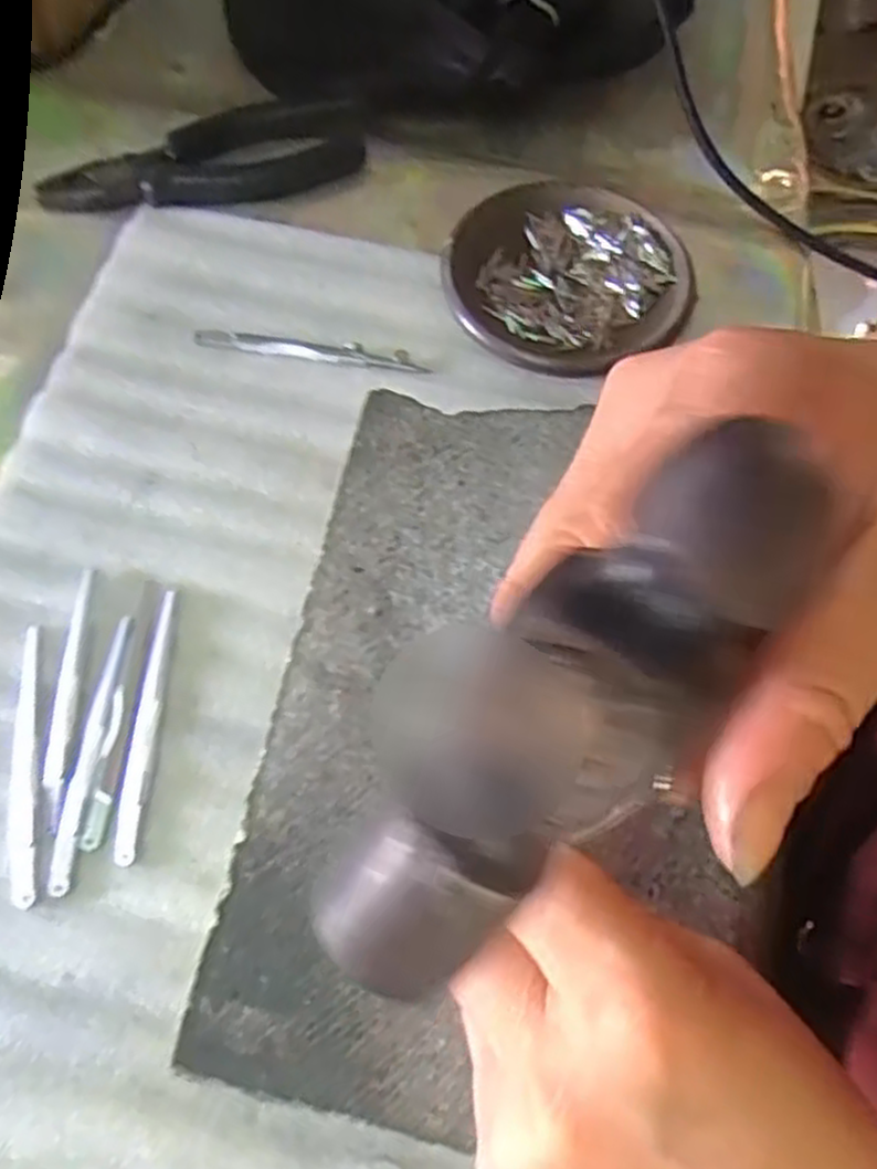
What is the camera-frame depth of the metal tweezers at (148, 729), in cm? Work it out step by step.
Edge pixels: (174, 590), (120, 867)
True size parallel to the image plane ≈ 10.6 cm
Apparent size = sqrt((174 - 120)^2 + (867 - 590)^2) = 282 px
Focal length ≈ 860 px
Distance from the camera = focal length * true size / apparent size = 860 * 10.6 / 282 = 32.3 cm
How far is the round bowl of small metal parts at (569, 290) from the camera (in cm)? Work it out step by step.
Edge pixels: (442, 284), (696, 284)
True size parallel to the image plane ≈ 12.0 cm
Apparent size = 696 - 442 = 254 px
Distance from the camera = focal length * true size / apparent size = 860 * 12.0 / 254 = 40.6 cm
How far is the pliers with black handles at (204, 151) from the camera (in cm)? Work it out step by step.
Edge pixels: (36, 186), (366, 149)
True size parallel to the image plane ≈ 16.6 cm
Apparent size = sqrt((366 - 36)^2 + (186 - 149)^2) = 332 px
Distance from the camera = focal length * true size / apparent size = 860 * 16.6 / 332 = 43.0 cm
